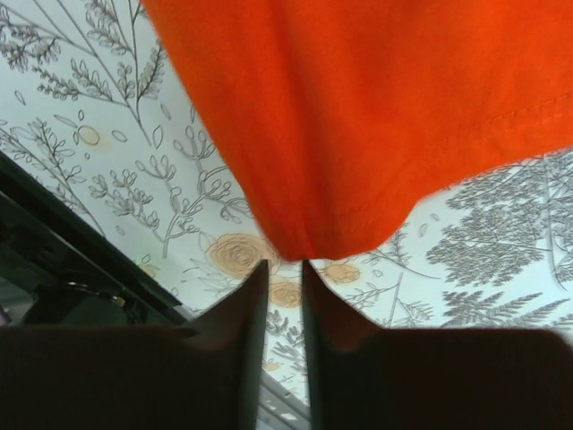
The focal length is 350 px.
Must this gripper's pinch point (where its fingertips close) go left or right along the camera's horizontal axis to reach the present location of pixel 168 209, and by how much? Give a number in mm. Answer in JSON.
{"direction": "left", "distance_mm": 58}

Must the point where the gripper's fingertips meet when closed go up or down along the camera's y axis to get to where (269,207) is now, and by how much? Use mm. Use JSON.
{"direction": "up", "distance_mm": 24}

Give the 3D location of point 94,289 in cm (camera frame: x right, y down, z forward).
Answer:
(-11.5, 4.2, 20.9)

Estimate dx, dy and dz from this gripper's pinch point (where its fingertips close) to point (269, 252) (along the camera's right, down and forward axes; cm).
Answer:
(-0.8, -0.1, 4.5)

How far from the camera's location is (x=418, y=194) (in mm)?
156

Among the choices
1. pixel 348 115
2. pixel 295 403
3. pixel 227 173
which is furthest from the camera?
pixel 295 403

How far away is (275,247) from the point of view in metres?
0.186

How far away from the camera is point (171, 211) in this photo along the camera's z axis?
0.588 ft

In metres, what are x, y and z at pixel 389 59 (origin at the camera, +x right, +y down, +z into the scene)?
(0.036, -0.056, 0.122)

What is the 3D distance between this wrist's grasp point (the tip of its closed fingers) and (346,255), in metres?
0.043

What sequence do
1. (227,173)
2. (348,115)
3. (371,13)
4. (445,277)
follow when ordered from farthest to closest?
(445,277)
(227,173)
(348,115)
(371,13)

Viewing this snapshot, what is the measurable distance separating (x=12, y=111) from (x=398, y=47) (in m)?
0.157

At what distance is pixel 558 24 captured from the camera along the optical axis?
0.111 metres

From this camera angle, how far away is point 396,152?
0.473ft

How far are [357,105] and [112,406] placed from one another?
0.126 meters

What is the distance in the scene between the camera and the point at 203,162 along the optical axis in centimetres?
15.7

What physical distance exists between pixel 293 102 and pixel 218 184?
0.054 m

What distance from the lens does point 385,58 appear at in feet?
0.400

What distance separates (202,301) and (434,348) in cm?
21.6

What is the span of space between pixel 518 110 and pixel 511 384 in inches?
5.16

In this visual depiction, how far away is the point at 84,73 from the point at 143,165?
0.043 metres

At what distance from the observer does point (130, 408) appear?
0.096 ft

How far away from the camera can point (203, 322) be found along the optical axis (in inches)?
3.15

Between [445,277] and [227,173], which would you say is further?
[445,277]

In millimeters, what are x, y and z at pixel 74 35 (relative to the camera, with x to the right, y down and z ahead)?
(-75, -65, 123)

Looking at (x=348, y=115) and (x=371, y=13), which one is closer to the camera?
(x=371, y=13)

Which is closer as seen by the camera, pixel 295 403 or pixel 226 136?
pixel 226 136
